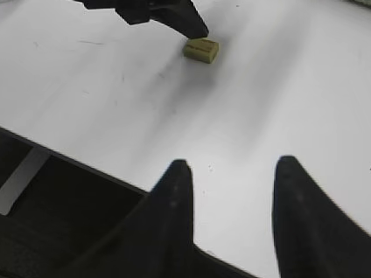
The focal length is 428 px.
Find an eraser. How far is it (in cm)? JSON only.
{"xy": [203, 50], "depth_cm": 41.9}
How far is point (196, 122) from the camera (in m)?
0.39
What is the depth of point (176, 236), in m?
0.09
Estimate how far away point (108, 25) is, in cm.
46.3
